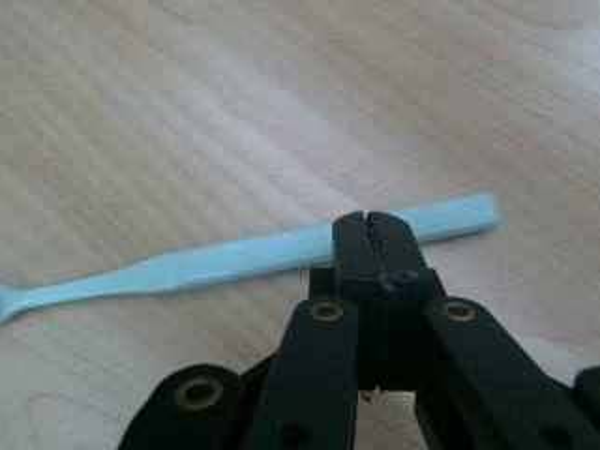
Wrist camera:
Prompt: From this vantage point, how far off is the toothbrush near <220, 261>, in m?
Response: ~0.130m

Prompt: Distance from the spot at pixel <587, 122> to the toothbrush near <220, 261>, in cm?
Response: ~13.7cm

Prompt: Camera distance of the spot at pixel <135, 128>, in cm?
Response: ~15.0cm

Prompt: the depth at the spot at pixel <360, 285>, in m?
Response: ~0.076m

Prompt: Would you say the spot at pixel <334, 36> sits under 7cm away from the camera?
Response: no

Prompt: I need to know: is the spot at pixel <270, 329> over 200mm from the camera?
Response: no

